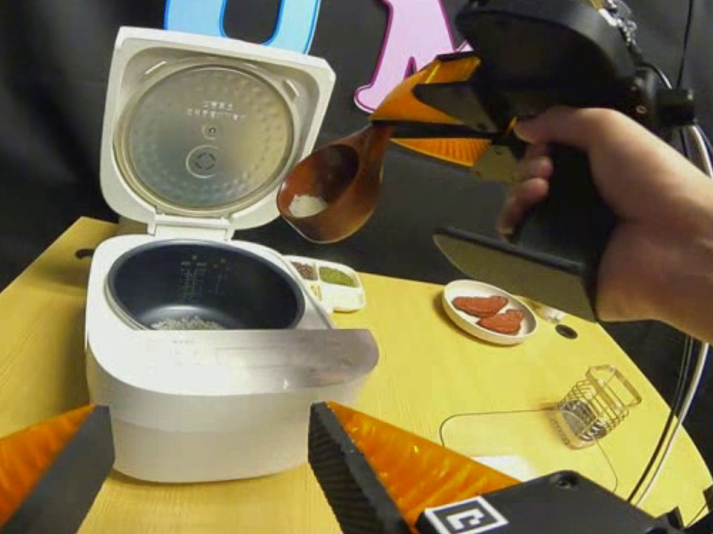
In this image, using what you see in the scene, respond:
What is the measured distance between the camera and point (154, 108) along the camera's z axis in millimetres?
395

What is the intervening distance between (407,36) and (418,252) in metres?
0.507

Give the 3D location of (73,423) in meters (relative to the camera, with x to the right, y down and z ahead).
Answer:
(-0.085, 0.062, 0.119)

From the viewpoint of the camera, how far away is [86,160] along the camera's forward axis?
0.715m

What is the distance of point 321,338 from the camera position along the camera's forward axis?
35.2cm

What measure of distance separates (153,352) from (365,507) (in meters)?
0.224

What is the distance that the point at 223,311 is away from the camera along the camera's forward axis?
542 mm

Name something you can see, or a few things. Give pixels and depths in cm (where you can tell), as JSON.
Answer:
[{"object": "white rice cooker", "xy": [204, 380], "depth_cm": 28.0}, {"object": "wire chopstick holder", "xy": [596, 402]}, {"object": "wooden spoon", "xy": [335, 184]}, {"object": "dark inner pot", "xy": [204, 288], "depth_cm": 53.3}]

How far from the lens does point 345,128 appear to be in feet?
2.745

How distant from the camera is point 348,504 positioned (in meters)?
0.112

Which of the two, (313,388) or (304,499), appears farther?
(304,499)

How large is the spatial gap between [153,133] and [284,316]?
26.0cm

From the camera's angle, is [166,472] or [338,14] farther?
[338,14]

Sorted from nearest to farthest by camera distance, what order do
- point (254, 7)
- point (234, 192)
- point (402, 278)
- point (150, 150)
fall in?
point (150, 150), point (234, 192), point (254, 7), point (402, 278)

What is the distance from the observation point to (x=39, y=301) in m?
0.502

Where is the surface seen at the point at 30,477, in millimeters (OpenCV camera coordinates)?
(-76, 68, 85)

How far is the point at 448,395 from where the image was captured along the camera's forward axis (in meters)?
0.610

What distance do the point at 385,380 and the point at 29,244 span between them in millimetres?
751
